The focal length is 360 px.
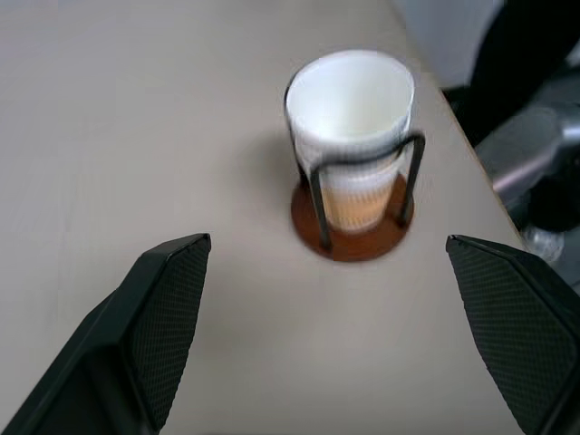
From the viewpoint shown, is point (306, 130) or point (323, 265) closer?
point (306, 130)

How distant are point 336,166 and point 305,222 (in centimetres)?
9.4

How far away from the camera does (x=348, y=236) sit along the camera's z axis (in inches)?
11.32

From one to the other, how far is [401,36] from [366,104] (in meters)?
0.22

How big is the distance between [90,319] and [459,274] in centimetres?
9.0

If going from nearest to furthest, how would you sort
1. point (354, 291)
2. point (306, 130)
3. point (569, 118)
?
point (306, 130) → point (354, 291) → point (569, 118)

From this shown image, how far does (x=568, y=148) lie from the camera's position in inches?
17.16

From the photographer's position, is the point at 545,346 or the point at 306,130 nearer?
the point at 545,346

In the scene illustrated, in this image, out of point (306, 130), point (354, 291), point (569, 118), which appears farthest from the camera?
point (569, 118)

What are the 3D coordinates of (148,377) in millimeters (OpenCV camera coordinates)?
(-26, 29, 65)

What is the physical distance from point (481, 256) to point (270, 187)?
0.829 feet

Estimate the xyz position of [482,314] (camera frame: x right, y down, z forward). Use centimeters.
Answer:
(4.7, 2.3, 8.6)

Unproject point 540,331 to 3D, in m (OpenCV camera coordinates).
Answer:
(0.047, 0.021, 0.066)

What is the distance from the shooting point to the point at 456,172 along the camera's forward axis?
30.1cm

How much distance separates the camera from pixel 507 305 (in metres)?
0.08

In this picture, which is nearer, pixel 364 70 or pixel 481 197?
pixel 364 70

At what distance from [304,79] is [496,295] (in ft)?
0.59

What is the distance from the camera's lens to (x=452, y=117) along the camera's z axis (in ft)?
1.07

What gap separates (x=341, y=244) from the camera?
28.7cm

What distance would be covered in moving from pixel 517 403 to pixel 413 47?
1.270 feet

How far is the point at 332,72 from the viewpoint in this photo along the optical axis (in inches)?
8.90

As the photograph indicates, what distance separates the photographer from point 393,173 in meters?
0.24

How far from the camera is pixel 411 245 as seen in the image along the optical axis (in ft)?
0.92
